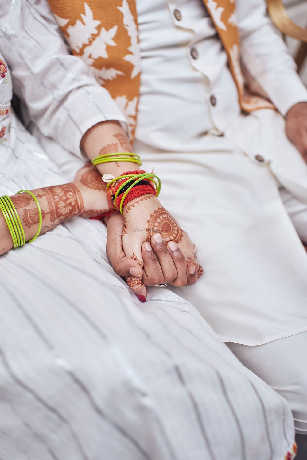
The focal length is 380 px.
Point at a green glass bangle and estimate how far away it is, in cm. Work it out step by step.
Location: (133, 184)
Edges: (106, 188), (157, 176)
Span in pixels = sqrt((157 - 106)^2 + (188 - 176)^2) = 52 px
Real span: about 6.5 cm
Depth = focal length * real span / span in pixels = 380 * 6.5 / 52 = 47.5 cm
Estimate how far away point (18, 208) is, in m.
0.450
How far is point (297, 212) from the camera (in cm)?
62.4
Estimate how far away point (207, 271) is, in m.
0.515
